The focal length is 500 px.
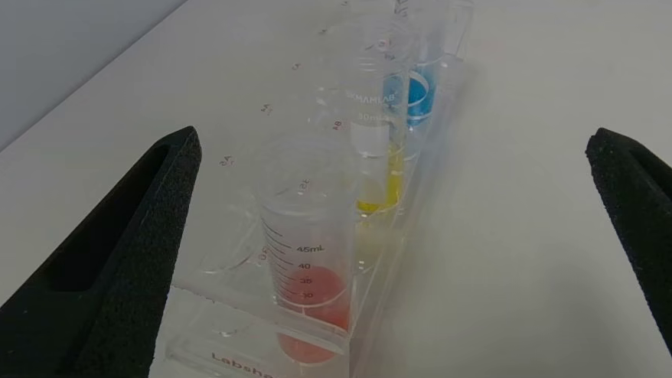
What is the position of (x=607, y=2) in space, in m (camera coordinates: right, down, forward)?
(0.263, -0.180, 0.455)

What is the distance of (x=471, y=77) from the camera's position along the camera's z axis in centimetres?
37.5

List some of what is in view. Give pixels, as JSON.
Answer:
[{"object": "rack", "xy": [295, 319]}]

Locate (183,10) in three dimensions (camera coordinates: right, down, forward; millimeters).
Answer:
(-136, -160, 436)

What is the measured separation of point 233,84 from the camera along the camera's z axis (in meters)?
0.37

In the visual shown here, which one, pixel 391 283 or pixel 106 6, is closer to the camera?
pixel 391 283

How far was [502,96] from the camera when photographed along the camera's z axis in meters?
0.36

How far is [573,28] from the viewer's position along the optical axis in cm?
42.3

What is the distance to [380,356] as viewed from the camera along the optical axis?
0.23 m

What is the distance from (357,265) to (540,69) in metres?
0.24

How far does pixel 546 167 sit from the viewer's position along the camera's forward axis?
0.31 metres

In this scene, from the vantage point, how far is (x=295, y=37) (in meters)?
0.41

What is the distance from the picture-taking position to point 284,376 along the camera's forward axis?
21.4 centimetres

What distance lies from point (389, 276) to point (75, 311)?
201 millimetres

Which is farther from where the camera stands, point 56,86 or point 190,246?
point 56,86

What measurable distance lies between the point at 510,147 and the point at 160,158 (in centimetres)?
26.7

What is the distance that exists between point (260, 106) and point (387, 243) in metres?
0.14

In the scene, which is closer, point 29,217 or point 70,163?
point 29,217
